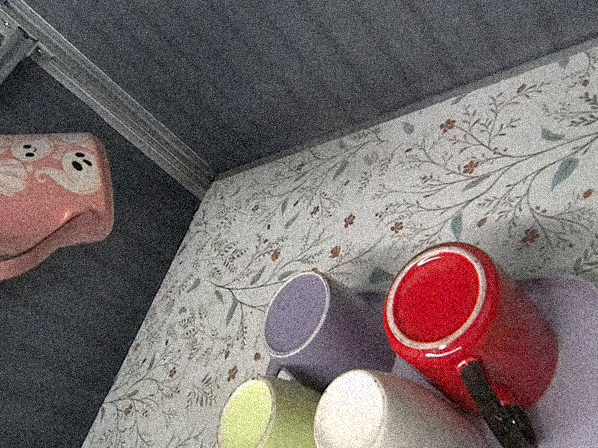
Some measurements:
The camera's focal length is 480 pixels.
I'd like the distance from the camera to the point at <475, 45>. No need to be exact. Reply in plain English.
About 537 mm from the camera.
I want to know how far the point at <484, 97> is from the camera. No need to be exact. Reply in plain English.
512 mm or so.
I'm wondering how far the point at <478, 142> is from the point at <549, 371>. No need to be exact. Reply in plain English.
Roughly 241 mm in a straight line.
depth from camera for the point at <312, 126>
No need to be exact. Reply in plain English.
That's 747 mm.
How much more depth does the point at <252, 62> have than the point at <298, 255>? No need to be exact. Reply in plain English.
By about 93 mm.
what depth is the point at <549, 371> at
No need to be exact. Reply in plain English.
Its depth is about 309 mm.
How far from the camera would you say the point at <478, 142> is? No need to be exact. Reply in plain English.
Roughly 482 mm.
